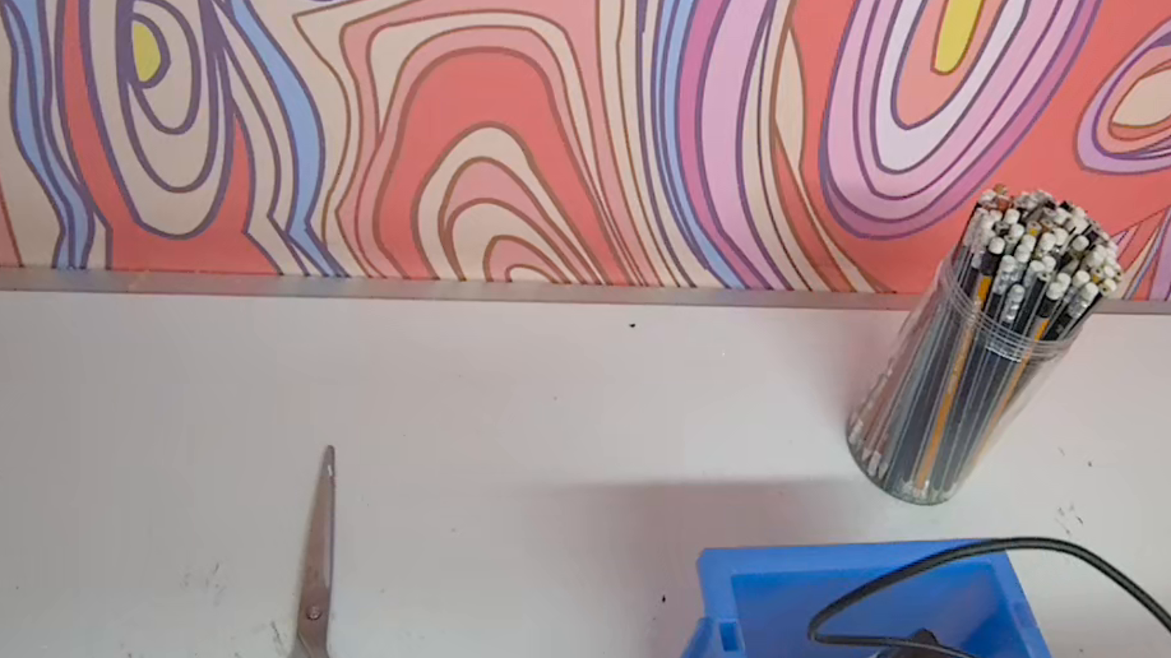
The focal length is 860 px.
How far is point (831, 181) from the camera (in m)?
0.631
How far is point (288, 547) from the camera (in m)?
0.434
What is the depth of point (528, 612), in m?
0.445
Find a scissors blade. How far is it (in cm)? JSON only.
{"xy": [323, 495], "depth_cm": 45.6}
